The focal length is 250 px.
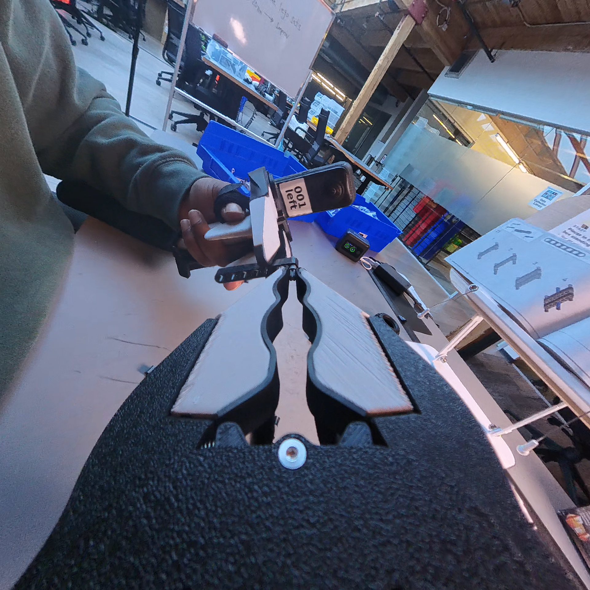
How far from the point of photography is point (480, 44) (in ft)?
14.349

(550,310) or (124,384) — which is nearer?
(124,384)

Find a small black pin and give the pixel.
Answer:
(292, 271)

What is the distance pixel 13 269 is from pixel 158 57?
244.81 inches

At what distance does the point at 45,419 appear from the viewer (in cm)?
16.2

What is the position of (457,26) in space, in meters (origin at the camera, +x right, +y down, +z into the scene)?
(2.890, -4.777, 4.405)

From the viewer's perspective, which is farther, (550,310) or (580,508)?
(580,508)

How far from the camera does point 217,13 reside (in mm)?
1730

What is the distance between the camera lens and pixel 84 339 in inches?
8.19

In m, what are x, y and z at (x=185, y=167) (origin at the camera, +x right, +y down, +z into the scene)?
(-0.128, -0.149, 0.290)

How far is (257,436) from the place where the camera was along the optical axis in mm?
218

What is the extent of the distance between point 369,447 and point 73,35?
5382mm

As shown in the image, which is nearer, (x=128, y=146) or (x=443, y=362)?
(x=128, y=146)

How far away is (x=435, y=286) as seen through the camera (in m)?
3.922

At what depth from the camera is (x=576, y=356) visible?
0.928 ft

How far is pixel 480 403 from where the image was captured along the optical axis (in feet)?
1.595

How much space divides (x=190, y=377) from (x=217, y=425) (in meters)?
0.017

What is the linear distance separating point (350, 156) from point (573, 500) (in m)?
3.730
